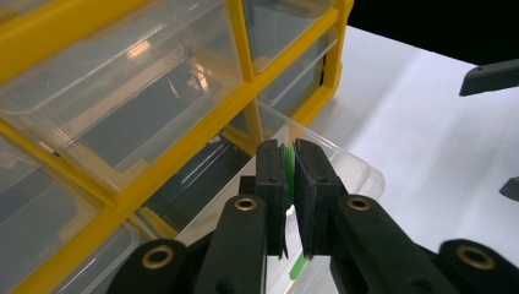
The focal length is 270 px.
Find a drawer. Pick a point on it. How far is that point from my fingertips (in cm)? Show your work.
Where the fingertips would meet: pixel (282, 164), depth ≈ 11.4 cm
Drawer: pixel (113, 99), depth ≈ 12.3 cm
Ahead = object depth - fingertip depth = 12.3 - 11.4 = 0.9 cm
Right of the fingertips ≈ -7.8 cm
Down from the fingertips ≈ -2.9 cm
Distance = √(ahead² + right² + down²) = √(0.9² + (-7.8)² + (-2.9)²) = 8.4 cm
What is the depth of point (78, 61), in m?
0.097
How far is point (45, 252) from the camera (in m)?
0.133
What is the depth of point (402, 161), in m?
0.280
